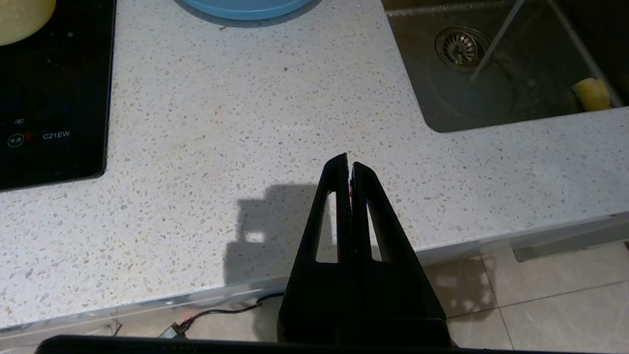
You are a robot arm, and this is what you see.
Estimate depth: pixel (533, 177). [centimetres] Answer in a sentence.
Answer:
From the viewpoint of this photo, pixel (533, 177) is 27.8 cm away.
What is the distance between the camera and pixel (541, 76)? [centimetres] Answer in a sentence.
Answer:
From the lens, pixel (541, 76) is about 59.8 cm away.
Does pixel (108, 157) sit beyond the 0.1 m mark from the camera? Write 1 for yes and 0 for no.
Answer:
1
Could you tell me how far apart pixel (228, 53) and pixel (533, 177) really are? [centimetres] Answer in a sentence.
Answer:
A string stretched from pixel (228, 53) to pixel (533, 177) would measure 30.2 cm.
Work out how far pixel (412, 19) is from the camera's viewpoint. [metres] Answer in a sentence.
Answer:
From the lens, pixel (412, 19) is about 0.632 m away.
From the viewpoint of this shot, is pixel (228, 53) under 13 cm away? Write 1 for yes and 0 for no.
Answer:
0
